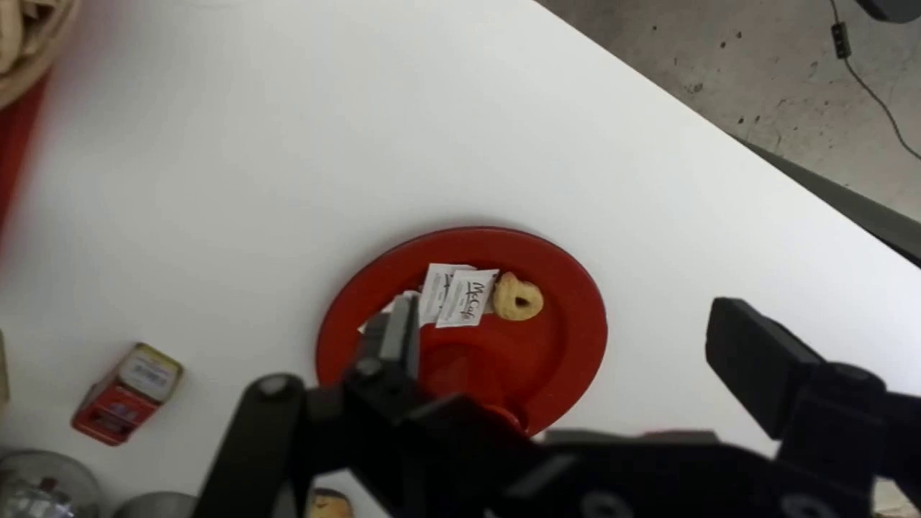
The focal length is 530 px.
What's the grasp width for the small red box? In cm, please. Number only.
4.9

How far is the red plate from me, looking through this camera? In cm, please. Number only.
47.6

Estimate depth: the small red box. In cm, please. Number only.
41.4

